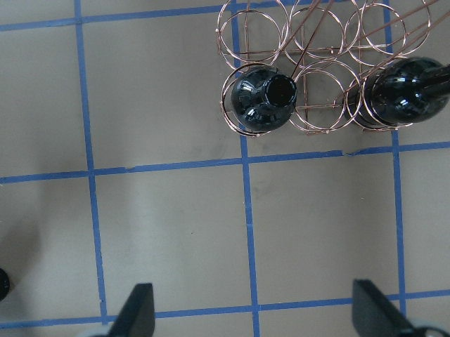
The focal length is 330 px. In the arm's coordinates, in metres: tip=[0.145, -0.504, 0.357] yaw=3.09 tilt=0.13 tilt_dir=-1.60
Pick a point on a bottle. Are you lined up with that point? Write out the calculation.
Bottle: pixel (263, 93)
Spot straight below the gripper: (236, 208)
Offset right in the image ≈ 0.019 m
Offset up in the image ≈ 0.119 m
Image right, in the arm's axes = (cos(yaw), sin(yaw)) = (cos(3.09), sin(3.09)) = (-0.999, 0.052)
Image up, in the arm's axes = (-sin(yaw), cos(yaw)) = (-0.052, -0.999)
Move = offset right × image right + offset up × image up = 0.019 × (-0.999, 0.052) + 0.119 × (-0.052, -0.999) = (-0.025, -0.118) m
Target = tip + move = (0.145, -0.504) + (-0.025, -0.118) = (0.120, -0.622) m
Distance to move = √((-0.025)² + (-0.118)²) = 0.121 m
Lined up (within 0.02 m)? 0.121 ≥ 0.02, so no
